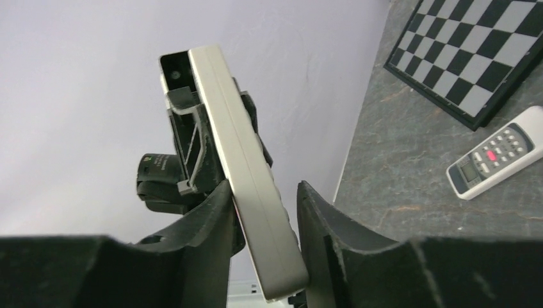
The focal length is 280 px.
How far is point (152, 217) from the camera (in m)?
0.732
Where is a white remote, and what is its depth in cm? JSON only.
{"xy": [511, 149], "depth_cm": 32.0}
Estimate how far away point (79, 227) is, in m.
0.703
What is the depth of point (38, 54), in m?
0.648
